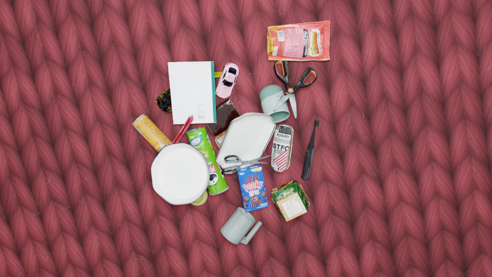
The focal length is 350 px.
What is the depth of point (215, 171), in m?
1.185
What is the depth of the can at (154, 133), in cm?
122.1
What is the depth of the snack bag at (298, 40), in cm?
115.6
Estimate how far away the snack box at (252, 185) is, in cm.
123.5
